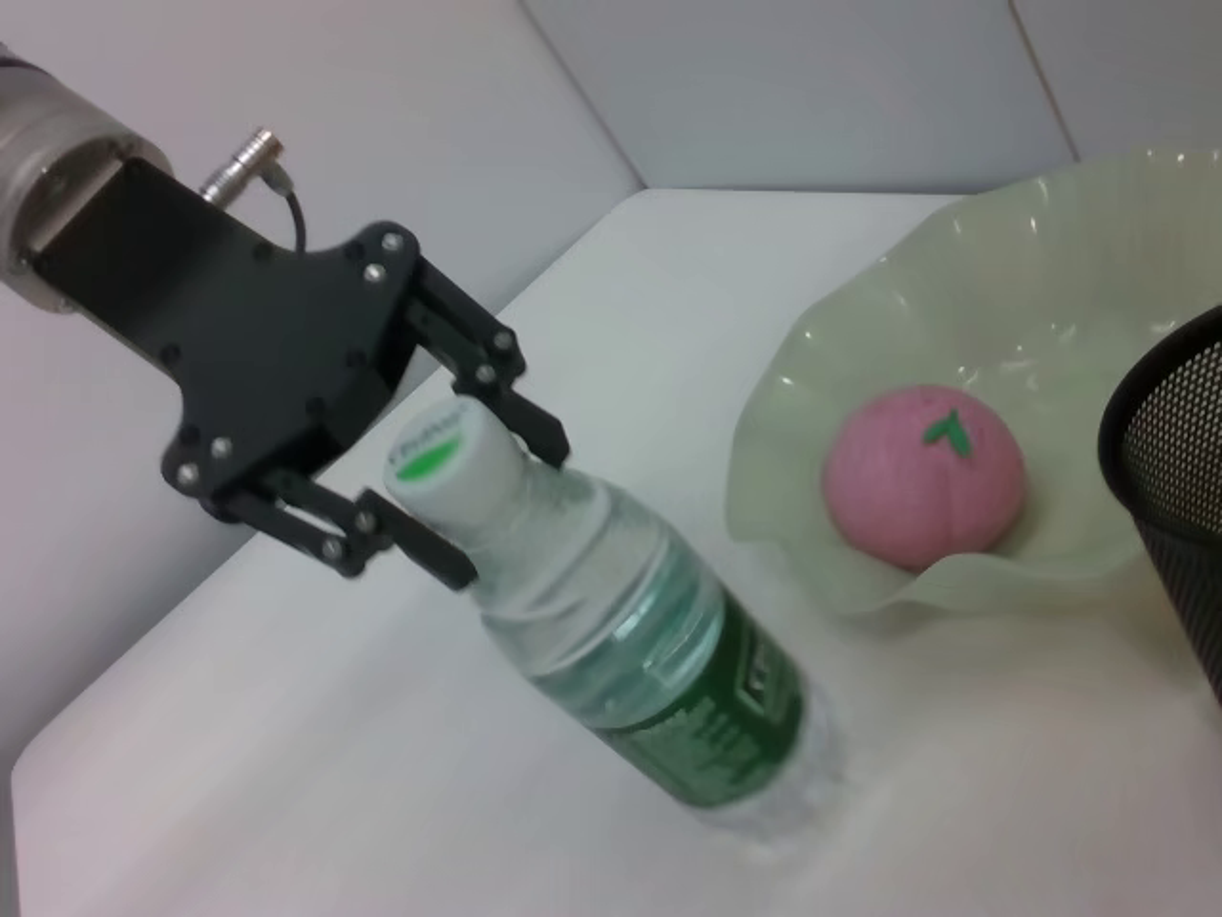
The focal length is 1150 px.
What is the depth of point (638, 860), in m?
0.397
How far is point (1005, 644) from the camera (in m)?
0.376
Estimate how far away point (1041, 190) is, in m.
0.454
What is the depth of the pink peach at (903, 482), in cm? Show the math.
Real span ≈ 6.7 cm
Edge pixels: (826, 508), (1017, 445)
Apparent span = √((1017 - 826)² + (508 - 445)²) = 201 px
Distance from the camera = focal length · real span / apparent span = 1150 · 6.7 / 201 = 38.3 cm
